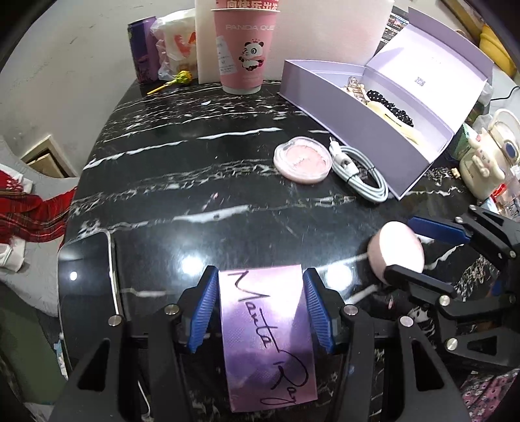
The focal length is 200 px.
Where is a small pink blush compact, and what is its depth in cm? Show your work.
Position in the image: (302, 158)
Opposite edges: (276, 147), (328, 172)
Size in the image = √((328 - 276)² + (172 - 147)²) = 58 px
Actual size ≈ 5.3 cm
Depth = focal length · actual size / size in the image = 200 · 5.3 / 58 = 18.3 cm
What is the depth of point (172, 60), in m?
0.230
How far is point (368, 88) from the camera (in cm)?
30.2
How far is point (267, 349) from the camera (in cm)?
9.0
